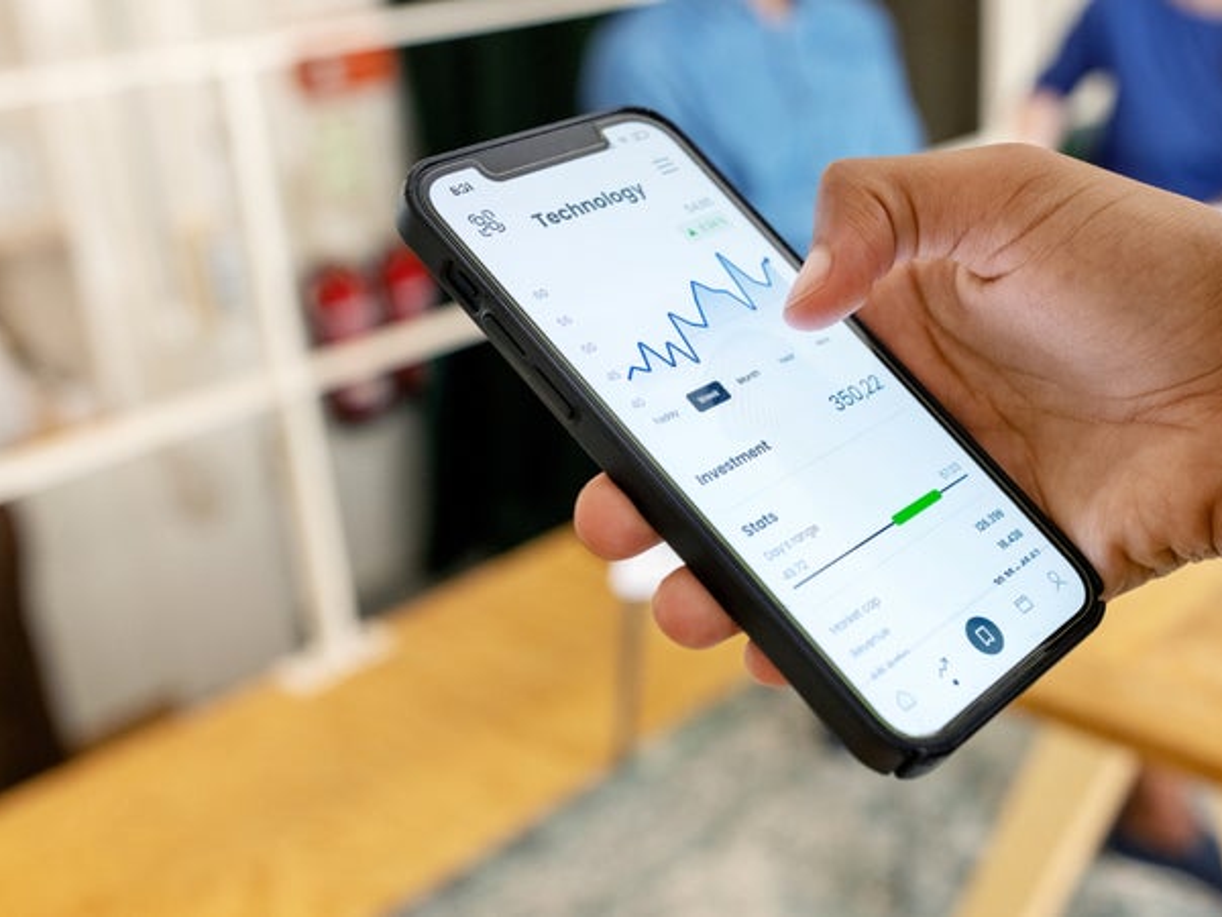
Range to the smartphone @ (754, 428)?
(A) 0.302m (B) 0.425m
B

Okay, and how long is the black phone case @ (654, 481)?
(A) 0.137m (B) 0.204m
A

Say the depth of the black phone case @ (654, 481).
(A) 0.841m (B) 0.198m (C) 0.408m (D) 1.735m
C

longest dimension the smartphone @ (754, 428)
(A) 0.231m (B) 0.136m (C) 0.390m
B

